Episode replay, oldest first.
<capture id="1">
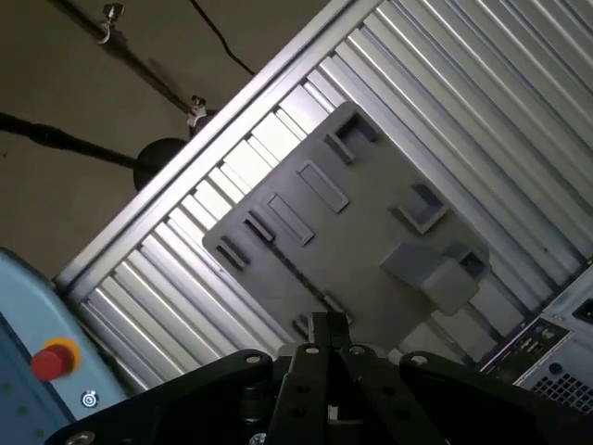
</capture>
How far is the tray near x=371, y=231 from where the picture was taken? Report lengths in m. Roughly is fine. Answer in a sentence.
The camera is 0.37 meters from the tray near x=371, y=231.
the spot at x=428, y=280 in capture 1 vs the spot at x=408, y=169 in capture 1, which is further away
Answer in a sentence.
The spot at x=408, y=169 in capture 1 is the farther one.
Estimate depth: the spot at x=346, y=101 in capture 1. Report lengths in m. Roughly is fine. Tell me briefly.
Depth: 0.36 meters.
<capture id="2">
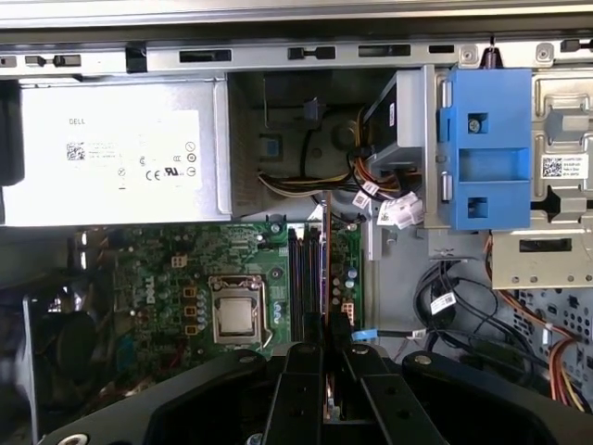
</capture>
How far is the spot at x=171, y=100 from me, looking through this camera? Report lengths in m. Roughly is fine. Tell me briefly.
Estimated at 0.20 meters.
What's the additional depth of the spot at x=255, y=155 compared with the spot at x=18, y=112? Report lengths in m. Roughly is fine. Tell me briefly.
Around 0.12 meters deeper.
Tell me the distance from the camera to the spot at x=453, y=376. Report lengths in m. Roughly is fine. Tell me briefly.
0.10 meters or so.
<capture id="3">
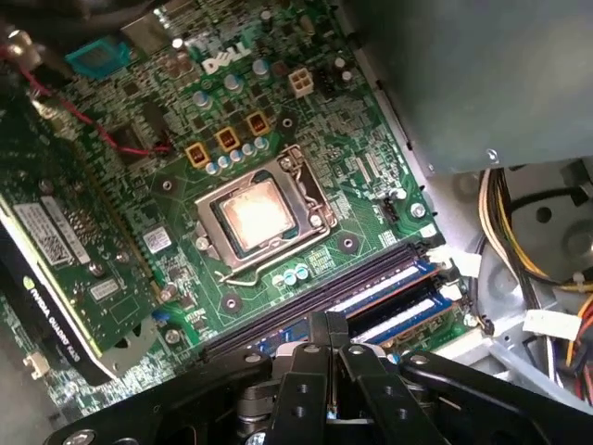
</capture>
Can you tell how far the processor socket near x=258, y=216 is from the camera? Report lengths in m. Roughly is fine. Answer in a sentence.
It's 0.20 meters away.
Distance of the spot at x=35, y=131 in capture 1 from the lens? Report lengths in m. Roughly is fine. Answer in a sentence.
I'd say 0.57 meters.
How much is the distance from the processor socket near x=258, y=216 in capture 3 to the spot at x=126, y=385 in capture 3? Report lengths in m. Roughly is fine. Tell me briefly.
About 0.13 meters.
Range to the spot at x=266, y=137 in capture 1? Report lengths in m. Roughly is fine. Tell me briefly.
About 0.37 meters from the camera.
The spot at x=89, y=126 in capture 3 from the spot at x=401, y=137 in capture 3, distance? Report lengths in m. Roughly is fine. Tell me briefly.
Around 0.17 meters, point to point.
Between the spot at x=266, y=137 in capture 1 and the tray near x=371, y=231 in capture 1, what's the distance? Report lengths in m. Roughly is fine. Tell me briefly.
Just about 0.14 meters.
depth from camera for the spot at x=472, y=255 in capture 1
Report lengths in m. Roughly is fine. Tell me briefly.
Maybe 0.33 meters.
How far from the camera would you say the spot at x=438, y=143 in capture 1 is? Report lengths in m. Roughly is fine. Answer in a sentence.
I'd say 0.37 meters.
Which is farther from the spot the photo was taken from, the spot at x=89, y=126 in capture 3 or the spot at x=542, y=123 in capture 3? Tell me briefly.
The spot at x=89, y=126 in capture 3, by depth.
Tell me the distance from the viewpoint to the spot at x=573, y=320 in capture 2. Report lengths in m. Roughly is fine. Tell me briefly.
Roughly 0.28 meters from the viewpoint.
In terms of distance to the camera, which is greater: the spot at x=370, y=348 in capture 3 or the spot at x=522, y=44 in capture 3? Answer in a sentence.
The spot at x=370, y=348 in capture 3 is further away.
